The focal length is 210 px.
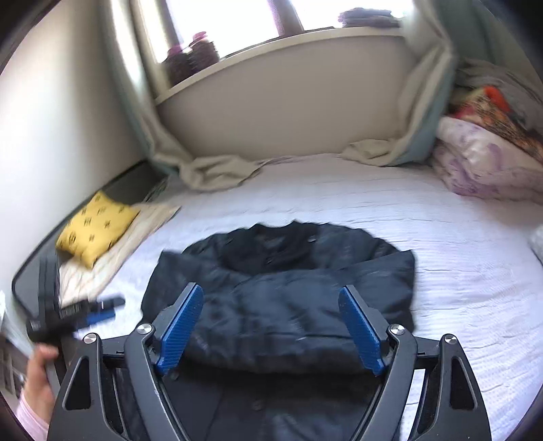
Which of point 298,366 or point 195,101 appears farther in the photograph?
point 195,101

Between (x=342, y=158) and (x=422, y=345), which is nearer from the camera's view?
(x=422, y=345)

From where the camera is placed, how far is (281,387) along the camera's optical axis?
0.210 metres

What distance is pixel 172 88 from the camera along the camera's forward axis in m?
0.808

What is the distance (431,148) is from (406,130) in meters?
0.130

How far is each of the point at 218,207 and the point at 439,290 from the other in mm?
679

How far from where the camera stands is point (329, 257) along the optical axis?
0.363m

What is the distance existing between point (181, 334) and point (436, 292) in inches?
13.94

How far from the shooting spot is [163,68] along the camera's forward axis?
0.768 meters

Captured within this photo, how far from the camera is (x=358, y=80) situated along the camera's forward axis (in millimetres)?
612

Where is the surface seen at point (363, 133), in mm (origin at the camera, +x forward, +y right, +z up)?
(752, 400, 418)

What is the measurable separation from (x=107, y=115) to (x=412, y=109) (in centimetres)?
148.6

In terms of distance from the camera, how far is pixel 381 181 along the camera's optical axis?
1.849ft

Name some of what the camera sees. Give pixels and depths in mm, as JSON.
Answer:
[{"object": "yellow patterned cushion", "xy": [97, 231], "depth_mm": 647}, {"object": "cream blanket", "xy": [112, 254], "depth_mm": 648}, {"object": "jacket", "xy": [288, 288], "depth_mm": 279}]

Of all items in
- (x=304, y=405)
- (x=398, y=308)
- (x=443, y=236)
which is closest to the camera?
(x=304, y=405)

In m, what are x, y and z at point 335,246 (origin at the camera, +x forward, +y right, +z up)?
(0.371, 0.122, -0.026)

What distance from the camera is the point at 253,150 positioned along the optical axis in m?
0.948

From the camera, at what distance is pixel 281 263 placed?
0.407 m
